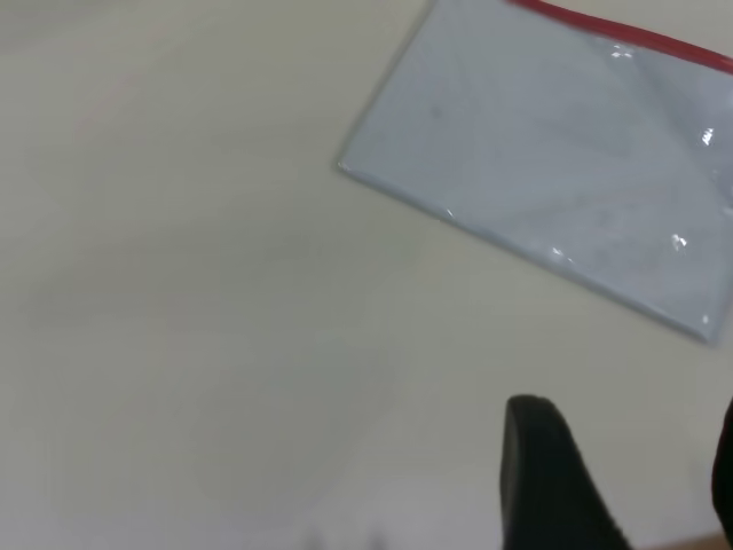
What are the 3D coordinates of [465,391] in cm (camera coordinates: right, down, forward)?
(6.5, 7.7, 50.0)

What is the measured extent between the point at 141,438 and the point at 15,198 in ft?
0.699

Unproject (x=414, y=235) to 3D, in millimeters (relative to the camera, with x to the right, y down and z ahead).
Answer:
(31, -37, 542)

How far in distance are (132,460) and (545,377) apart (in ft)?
0.955

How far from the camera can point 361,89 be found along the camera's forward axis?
1.930 ft

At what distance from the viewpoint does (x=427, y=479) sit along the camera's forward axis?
0.477 metres

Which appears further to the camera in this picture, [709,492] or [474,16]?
[474,16]

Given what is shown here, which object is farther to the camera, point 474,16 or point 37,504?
point 474,16

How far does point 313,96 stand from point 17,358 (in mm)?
300

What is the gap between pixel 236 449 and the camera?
477 mm

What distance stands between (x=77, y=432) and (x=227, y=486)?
108 mm

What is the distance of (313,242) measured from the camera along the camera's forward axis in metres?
0.536

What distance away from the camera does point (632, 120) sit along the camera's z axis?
0.585 meters

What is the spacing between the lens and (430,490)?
47.4 centimetres

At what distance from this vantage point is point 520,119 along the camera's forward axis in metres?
0.582

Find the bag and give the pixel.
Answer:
[550, 149]

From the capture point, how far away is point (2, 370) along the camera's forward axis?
19.28 inches
